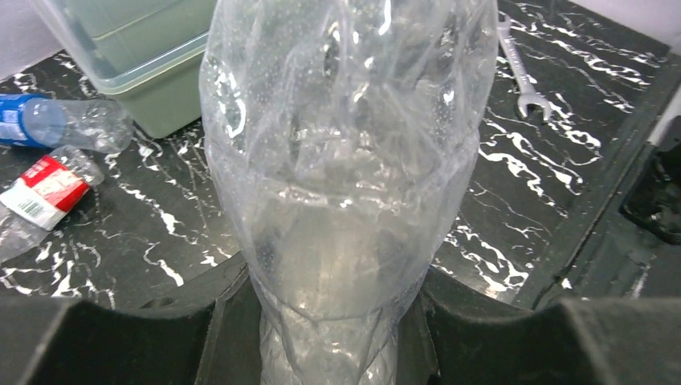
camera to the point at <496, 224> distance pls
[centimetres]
It's about 40.8 cm away.
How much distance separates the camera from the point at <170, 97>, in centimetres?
I'd estimate 40.0 cm.
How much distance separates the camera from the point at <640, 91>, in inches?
20.1 in or so.
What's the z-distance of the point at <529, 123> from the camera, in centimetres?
I'd say 47.7 cm.
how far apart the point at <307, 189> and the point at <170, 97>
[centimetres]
~39.5 cm
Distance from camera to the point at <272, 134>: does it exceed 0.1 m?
no
